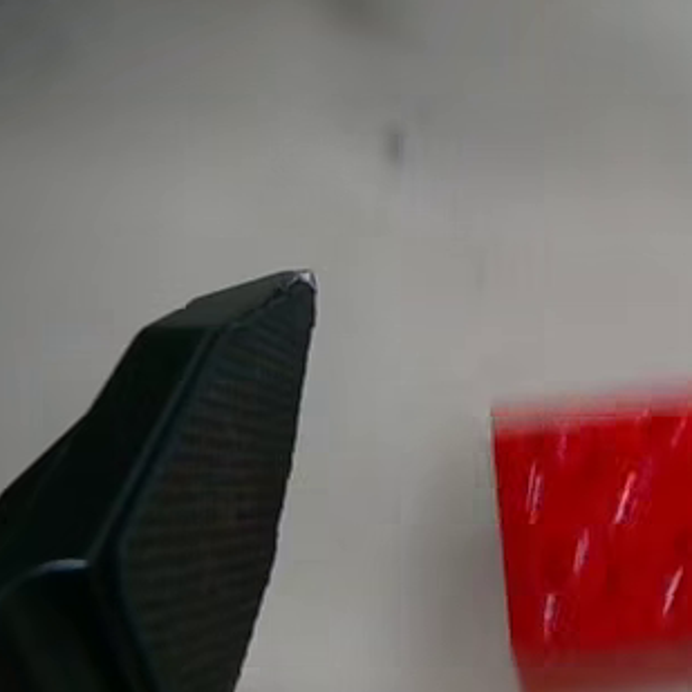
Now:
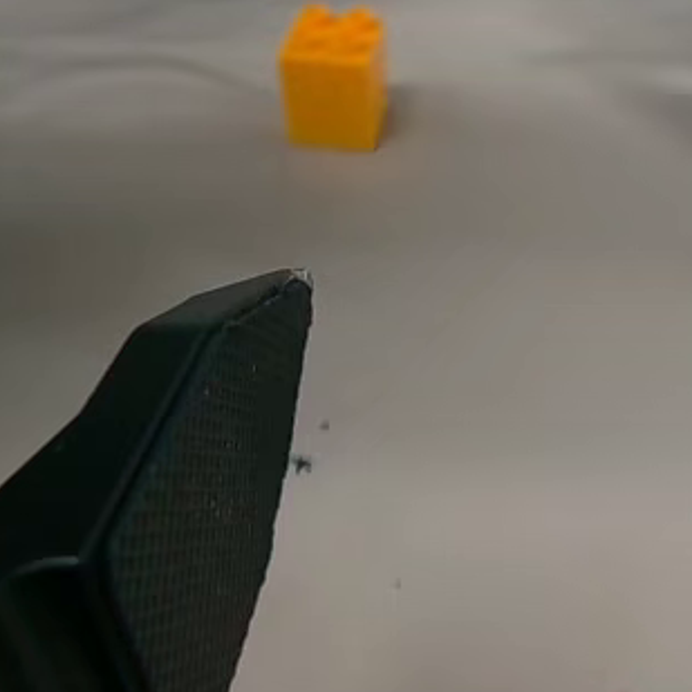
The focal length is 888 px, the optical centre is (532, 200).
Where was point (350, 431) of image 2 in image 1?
[319, 120]
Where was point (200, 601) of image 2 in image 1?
on the gripper
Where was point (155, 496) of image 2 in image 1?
on the gripper
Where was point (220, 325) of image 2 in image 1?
on the gripper
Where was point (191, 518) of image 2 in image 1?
on the gripper
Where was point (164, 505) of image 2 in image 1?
on the gripper
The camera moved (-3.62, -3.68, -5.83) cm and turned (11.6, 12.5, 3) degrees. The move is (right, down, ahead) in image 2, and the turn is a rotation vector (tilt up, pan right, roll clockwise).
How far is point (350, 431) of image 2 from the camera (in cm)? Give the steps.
In image 1: (319, 120)
Lens distortion: small
Without the rotation = (319, 120) rotated by (-11.6, -12.5, -3) degrees = (98, 320)
Shift in x = 98 − 350 = -252 px
Pixels from centre = 98 − 532 = -434 px
Depth = (focal length × move right − pixels from centre × move ahead) ÷ shift = (888 × (-3.62) − (-434) × (-5.83)) ÷ (-252) = (-3214.56 − 2530.22) ÷ (-252) = -5744.78 ÷ (-252) = 22.8 cm
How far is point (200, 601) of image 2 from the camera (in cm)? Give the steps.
In image 1: it moves with the camera, so can't triangulate
Depth ≈ 6.9 cm
